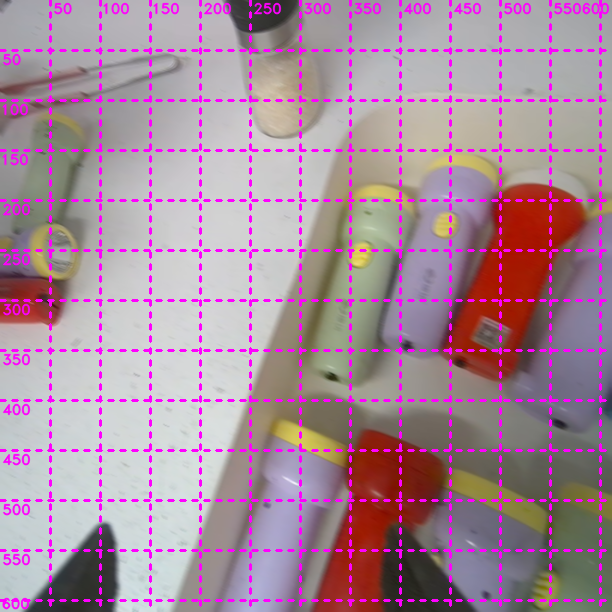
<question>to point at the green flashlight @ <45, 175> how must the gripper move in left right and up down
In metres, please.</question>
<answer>0.196 metres left and 0.019 metres up</answer>
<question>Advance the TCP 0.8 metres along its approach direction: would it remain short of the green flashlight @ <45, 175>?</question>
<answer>no</answer>
